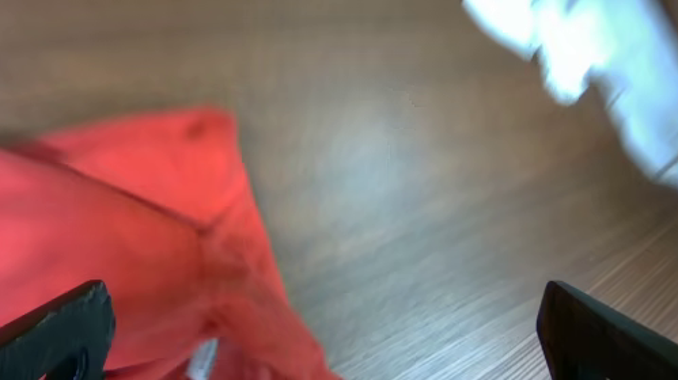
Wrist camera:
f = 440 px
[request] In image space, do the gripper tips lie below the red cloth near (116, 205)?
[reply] Yes.
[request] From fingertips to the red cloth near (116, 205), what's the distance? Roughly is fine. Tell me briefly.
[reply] Around 12 cm to the red cloth.
